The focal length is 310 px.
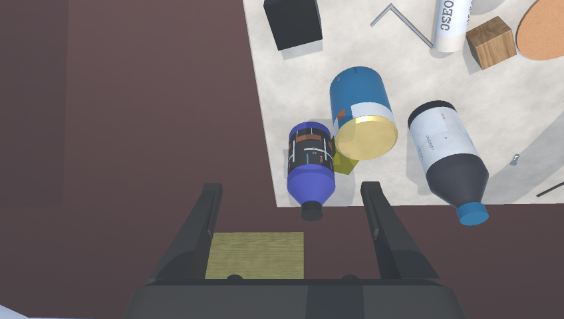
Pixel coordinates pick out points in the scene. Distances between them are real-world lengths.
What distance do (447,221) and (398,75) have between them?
2.21 m

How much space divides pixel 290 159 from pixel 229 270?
2058mm

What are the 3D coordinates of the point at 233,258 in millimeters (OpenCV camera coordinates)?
(-369, 747, 2380)

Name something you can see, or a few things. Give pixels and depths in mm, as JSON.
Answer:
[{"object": "bottle", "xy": [310, 168], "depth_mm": 432}, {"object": "block", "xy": [293, 22], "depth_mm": 331}, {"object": "hex key", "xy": [405, 20], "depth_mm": 372}, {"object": "can", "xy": [362, 114], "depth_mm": 353}, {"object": "bolt", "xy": [515, 160], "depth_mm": 535}, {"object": "battery", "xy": [451, 24], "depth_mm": 346}]

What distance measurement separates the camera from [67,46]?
1382mm

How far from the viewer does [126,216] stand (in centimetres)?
241.9

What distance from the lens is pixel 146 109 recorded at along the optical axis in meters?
1.63

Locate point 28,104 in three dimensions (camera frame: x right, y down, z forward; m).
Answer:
(-1.313, -0.285, 1.634)

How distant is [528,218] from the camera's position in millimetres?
2229

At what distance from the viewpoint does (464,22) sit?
344 mm

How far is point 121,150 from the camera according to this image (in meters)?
1.87

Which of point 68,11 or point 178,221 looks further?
point 178,221

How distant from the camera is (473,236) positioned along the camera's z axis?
243.3 centimetres

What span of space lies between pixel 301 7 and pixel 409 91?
21.5 centimetres

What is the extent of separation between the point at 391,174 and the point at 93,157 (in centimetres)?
190.8

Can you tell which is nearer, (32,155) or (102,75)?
(102,75)

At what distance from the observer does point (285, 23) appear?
33.3 cm
